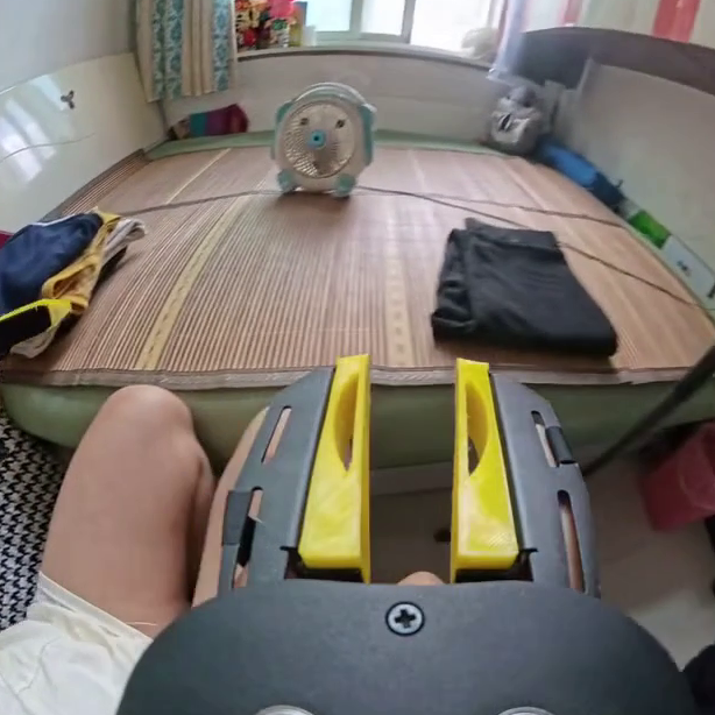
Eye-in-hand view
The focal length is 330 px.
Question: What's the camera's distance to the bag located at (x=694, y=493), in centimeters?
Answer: Estimated at 57.2 centimeters.

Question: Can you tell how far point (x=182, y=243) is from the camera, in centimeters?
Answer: It's roughly 81.8 centimeters from the lens.

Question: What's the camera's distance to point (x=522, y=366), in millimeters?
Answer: 526 millimeters or so.

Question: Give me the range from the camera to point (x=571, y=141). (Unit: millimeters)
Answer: Around 1481 millimeters.

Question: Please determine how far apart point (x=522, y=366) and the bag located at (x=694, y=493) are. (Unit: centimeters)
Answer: I'd say 81.0 centimeters.

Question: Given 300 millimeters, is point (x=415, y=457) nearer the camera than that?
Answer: no

